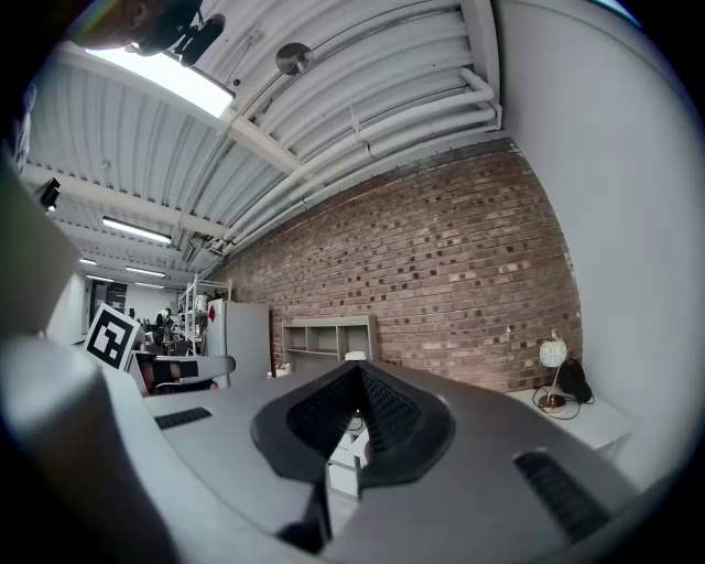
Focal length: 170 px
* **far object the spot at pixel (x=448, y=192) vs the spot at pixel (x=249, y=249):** spot at pixel (x=249, y=249)
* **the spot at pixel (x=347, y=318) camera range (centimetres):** 119.7
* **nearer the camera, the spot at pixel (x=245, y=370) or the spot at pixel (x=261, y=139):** spot at pixel (x=261, y=139)
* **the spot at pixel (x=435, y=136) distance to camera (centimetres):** 96.9
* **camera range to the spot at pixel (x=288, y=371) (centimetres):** 117.5
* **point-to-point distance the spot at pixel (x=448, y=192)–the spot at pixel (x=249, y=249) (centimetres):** 276.4
